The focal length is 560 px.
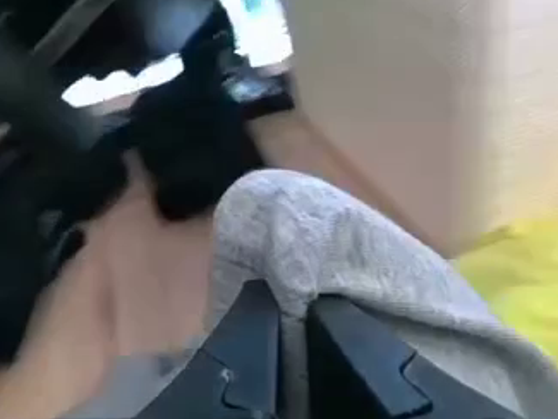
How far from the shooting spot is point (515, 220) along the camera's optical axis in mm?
355

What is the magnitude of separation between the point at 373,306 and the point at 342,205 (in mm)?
22

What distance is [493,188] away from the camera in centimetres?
33.9

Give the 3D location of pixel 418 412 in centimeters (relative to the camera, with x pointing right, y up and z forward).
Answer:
(1.5, -2.2, 6.1)

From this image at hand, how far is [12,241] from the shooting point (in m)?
0.42

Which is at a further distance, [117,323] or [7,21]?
[117,323]

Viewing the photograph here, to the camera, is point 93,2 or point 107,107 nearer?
point 93,2

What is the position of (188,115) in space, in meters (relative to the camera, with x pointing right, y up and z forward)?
(-0.095, 0.097, 0.573)

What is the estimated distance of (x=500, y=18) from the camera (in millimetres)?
276

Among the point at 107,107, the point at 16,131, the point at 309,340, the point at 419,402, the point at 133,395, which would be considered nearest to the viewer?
the point at 419,402

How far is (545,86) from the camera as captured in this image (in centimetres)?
30.7

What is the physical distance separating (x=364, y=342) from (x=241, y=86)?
24.76 inches

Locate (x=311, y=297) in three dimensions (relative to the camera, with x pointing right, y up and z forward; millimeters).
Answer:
(6, -15, 97)

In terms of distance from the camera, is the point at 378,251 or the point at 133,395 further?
the point at 133,395

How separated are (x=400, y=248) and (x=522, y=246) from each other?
0.23 meters

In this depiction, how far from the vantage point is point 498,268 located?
0.998 ft

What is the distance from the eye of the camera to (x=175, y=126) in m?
0.57

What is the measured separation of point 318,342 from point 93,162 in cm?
50.6

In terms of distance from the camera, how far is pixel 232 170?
0.50 m

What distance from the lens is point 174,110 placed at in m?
0.58

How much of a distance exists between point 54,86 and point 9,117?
0.105 ft

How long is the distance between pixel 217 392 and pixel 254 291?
0.04 m

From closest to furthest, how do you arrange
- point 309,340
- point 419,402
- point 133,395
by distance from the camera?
point 419,402
point 309,340
point 133,395
